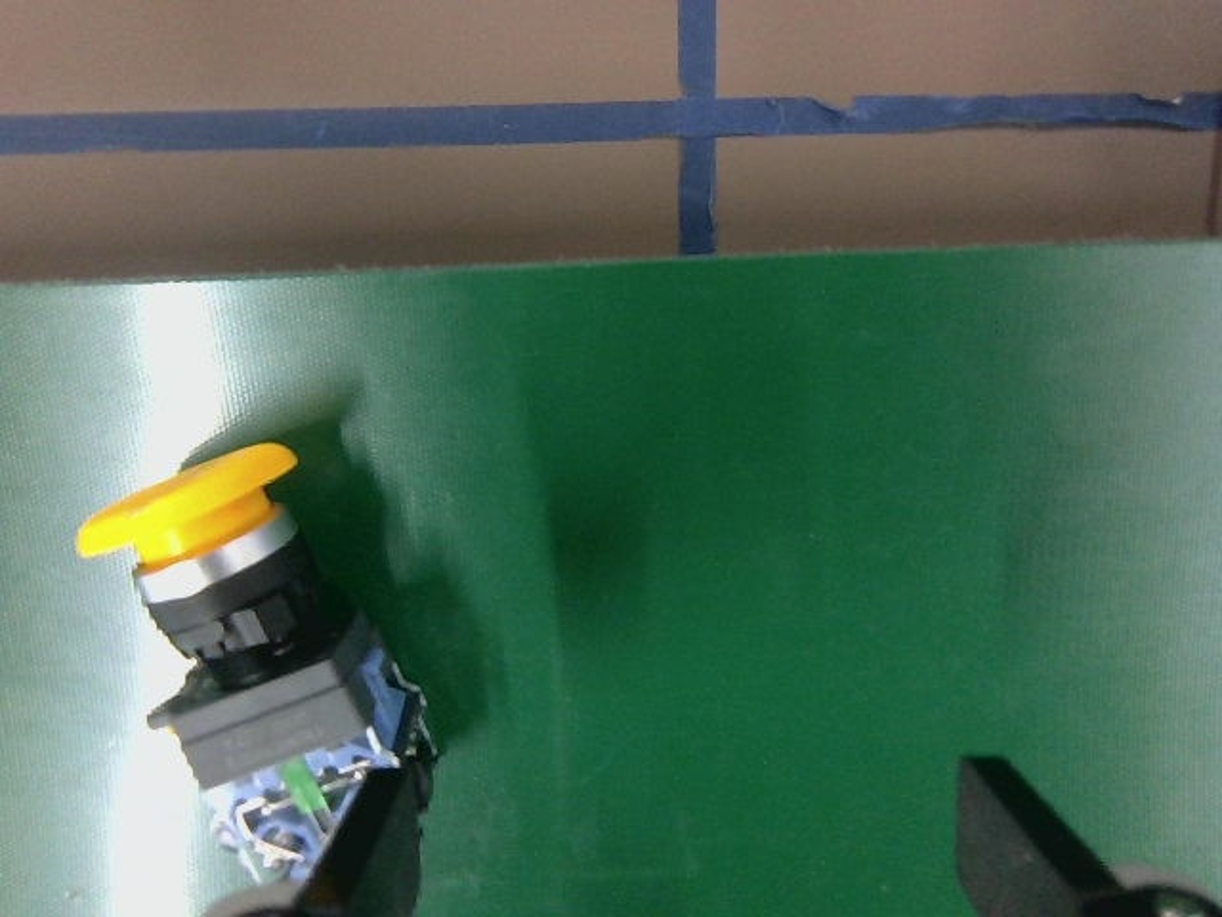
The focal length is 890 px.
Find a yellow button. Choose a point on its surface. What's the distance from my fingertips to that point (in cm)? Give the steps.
Where the fingertips would meet: pixel (680, 778), depth: about 16.0 cm
Yellow button: pixel (214, 501), depth: about 16.0 cm
Ahead = object depth - fingertip depth = 16.0 - 16.0 = 0.0 cm
Right of the fingertips: about -8.4 cm
Down from the fingertips: about -5.0 cm
Straight-line distance = sqrt(ahead^2 + right^2 + down^2) = sqrt(0.0^2 + (-8.4)^2 + (-5.0)^2) = 9.8 cm
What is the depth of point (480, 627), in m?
0.19
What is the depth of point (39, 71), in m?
0.23
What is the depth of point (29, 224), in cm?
23.9
